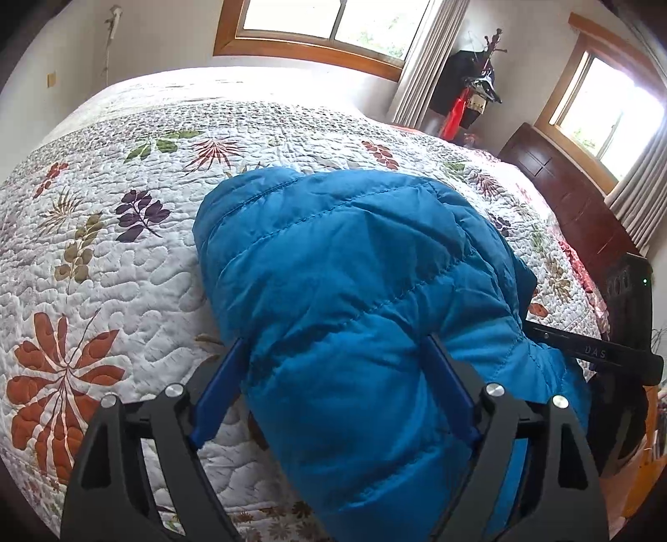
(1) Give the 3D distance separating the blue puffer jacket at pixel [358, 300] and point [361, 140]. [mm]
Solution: Approximately 411mm.
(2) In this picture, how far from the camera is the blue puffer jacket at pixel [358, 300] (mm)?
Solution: Approximately 111mm.
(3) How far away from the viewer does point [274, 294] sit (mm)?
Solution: Approximately 111mm.
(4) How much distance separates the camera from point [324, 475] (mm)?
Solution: Approximately 83mm.
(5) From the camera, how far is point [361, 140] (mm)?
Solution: Approximately 428mm.
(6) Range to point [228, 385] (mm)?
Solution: Approximately 85mm.
